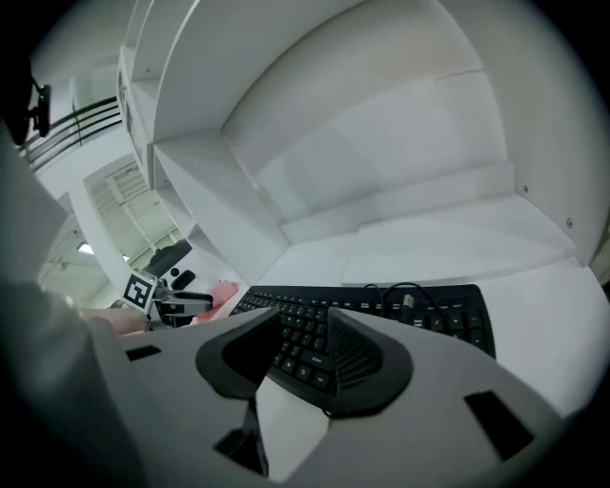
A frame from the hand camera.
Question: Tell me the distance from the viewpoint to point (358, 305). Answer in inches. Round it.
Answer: 7

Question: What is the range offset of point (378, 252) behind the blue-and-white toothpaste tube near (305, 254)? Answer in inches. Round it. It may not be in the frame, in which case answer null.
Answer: null

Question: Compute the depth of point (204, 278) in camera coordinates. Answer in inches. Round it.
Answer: 33

